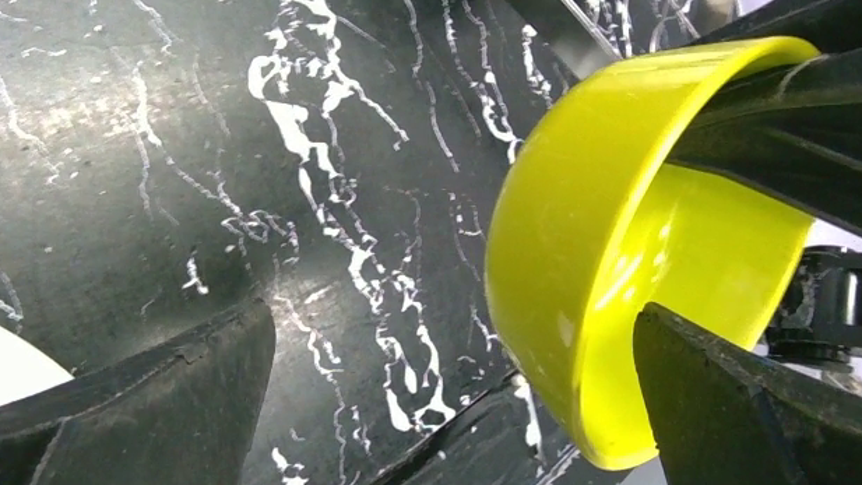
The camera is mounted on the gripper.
> State the lateral offset of the yellow bowl located at x=622, y=231 with respect to the gripper tips.
[A] 3.2 cm to the left
[B] 3.2 cm to the right
[B]
> What's the depth of the yellow bowl located at x=622, y=231 in this frame?
[A] 17.6 cm
[B] 11.1 cm
[C] 7.0 cm
[B]
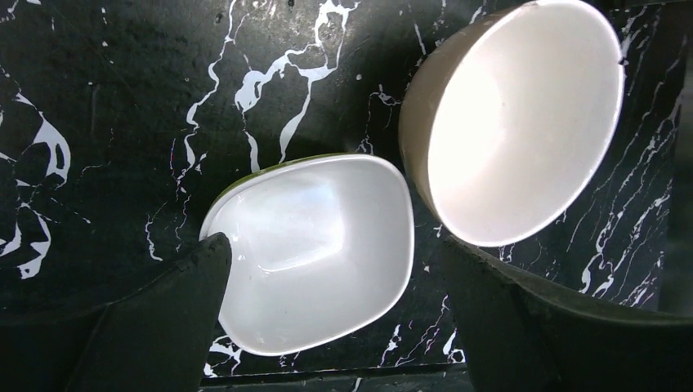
> State the lateral offset of the white bowl located at x=511, y=106 with respect to the gripper tips.
[A] 10.7 cm to the right
[B] 10.7 cm to the left
[A]
> What's the depth of the white bowl located at x=511, y=106 in this frame?
[A] 21.5 cm
[B] 10.7 cm
[A]
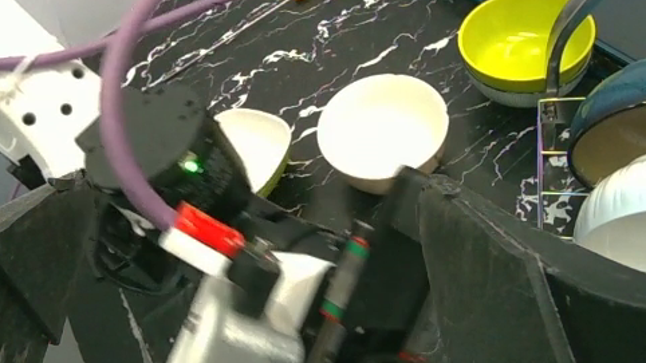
> State the lateral offset of the white bowl located at x=382, y=125 with respect to the gripper tips.
[A] 10.5 cm to the right
[B] 10.5 cm to the left
[A]
> What's the depth of the white bowl located at x=382, y=125 in this frame?
[A] 29.4 cm
[B] 54.8 cm
[B]
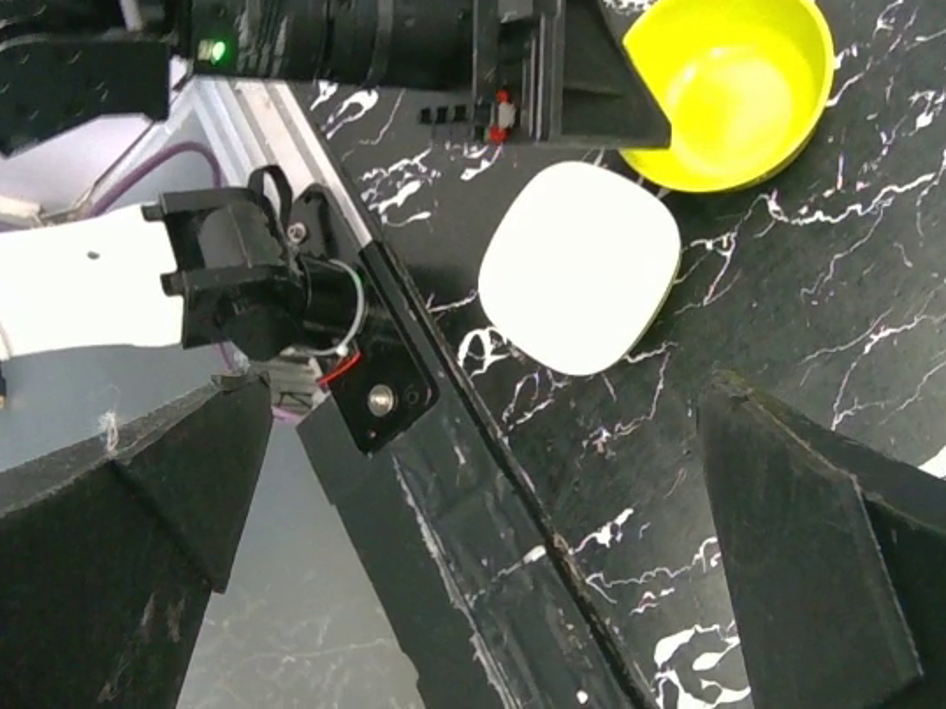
> State the lateral offset of the yellow bowl located at x=732, y=39 with respect to the gripper tips.
[A] 12.6 cm to the right
[B] 12.6 cm to the left
[A]
> What's the depth of the yellow bowl located at x=732, y=39 in this frame?
[A] 11.5 cm
[B] 40.7 cm
[C] 21.7 cm
[D] 76.6 cm
[B]
